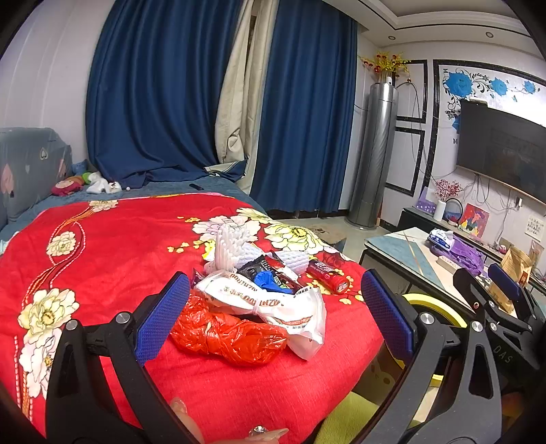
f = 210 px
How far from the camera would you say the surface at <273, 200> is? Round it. 215 cm
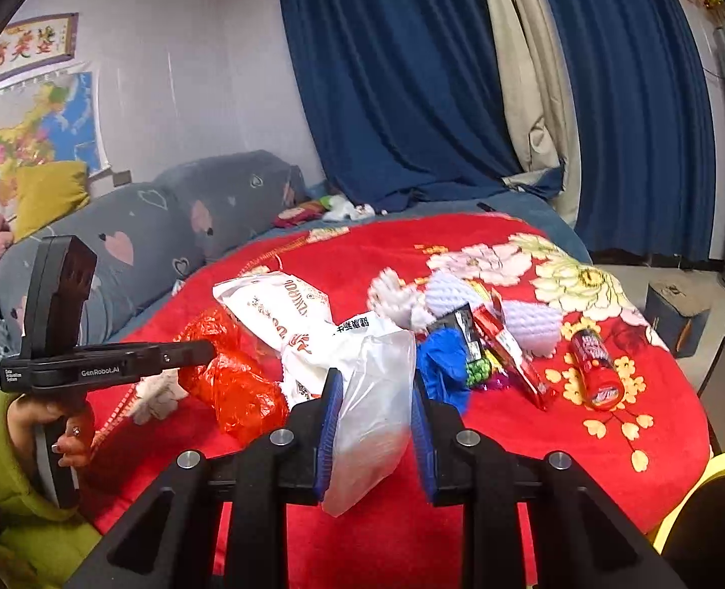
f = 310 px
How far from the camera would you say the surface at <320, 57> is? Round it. 141 cm
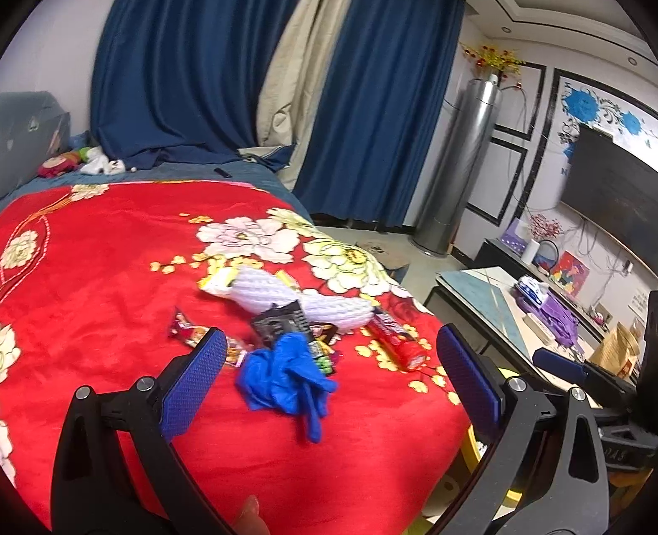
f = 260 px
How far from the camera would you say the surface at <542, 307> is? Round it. 81 cm
